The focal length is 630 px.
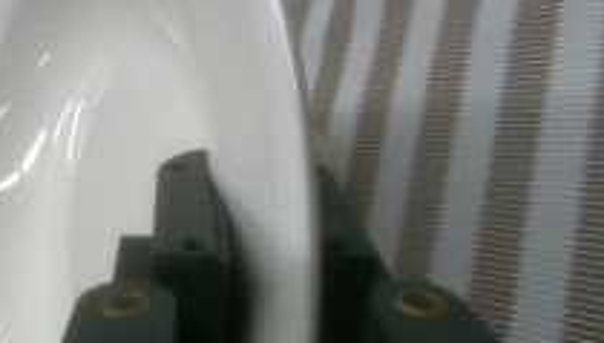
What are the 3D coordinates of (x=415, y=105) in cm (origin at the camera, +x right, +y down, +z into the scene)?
(3.3, -2.0, 19.9)

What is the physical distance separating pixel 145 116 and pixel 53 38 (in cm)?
4.9

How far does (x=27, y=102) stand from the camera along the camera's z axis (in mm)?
201

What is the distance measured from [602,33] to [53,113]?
158 millimetres

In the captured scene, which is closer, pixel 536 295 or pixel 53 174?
pixel 536 295

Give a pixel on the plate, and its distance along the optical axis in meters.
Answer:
(64, 73), 0.190 meters

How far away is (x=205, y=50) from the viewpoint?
0.09 metres

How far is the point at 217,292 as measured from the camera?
0.08 metres

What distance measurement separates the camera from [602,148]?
6.37 inches

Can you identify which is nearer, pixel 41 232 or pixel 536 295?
pixel 536 295

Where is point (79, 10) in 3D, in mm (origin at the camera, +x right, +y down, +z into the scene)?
(-65, -48, 175)

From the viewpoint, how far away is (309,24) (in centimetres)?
24.4

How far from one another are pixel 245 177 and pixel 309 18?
0.17 meters

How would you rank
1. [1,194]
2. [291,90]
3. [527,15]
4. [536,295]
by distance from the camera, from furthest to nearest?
1. [1,194]
2. [527,15]
3. [536,295]
4. [291,90]

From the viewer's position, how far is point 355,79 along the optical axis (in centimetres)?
21.9

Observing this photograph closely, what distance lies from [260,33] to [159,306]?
0.116 ft

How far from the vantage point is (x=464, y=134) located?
18.6 centimetres

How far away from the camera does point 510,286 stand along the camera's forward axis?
0.17 m
